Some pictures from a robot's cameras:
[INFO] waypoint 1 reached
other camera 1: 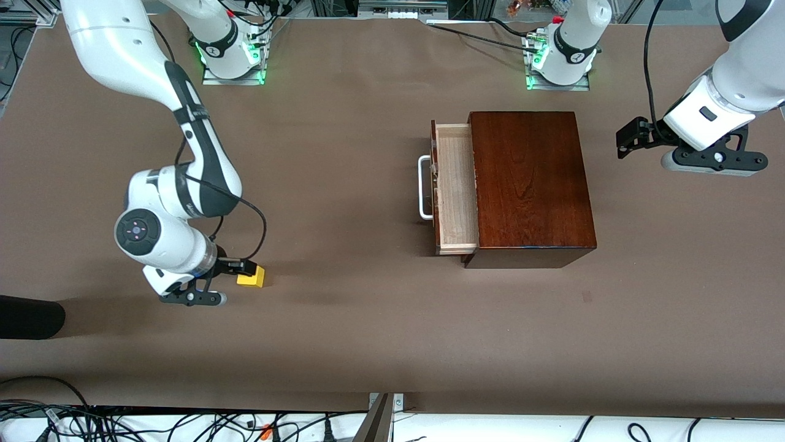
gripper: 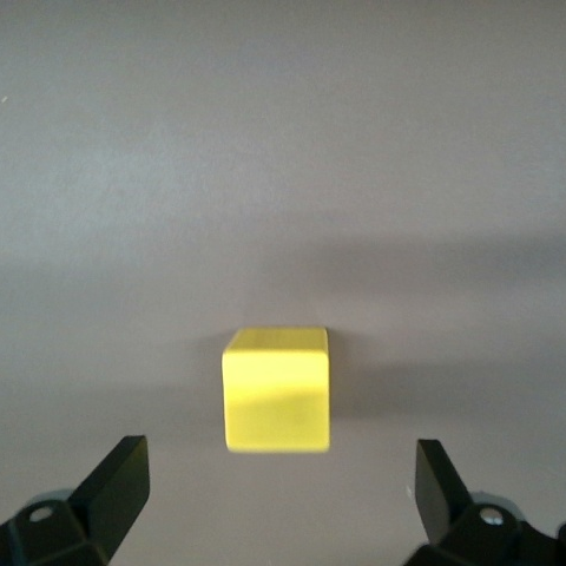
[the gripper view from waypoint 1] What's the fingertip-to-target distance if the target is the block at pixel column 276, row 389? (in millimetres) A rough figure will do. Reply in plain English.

About 51 millimetres from the block at pixel column 276, row 389.

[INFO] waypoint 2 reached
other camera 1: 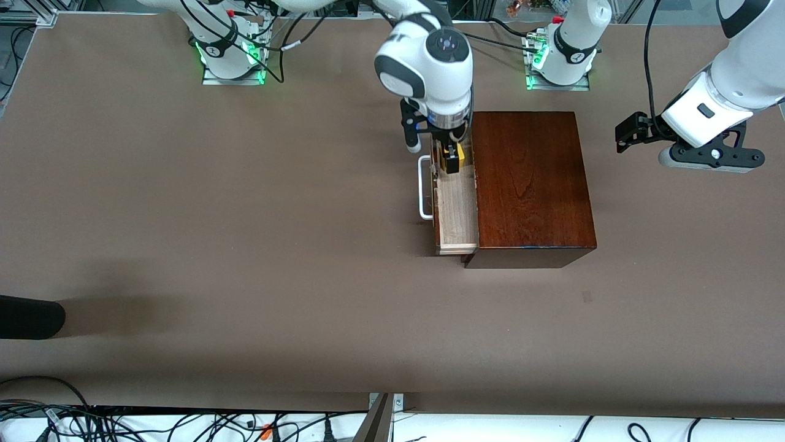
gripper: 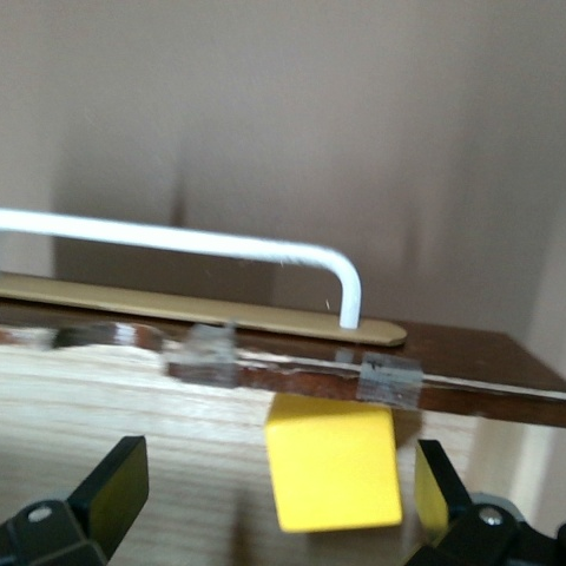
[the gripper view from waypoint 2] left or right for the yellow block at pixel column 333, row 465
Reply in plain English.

Right, judging by the image.

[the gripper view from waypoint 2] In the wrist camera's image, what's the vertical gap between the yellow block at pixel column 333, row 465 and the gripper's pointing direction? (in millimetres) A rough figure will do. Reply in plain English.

Offset is 20 millimetres down.

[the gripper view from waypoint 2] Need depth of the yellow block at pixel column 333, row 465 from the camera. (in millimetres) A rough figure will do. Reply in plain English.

It's 193 millimetres away.

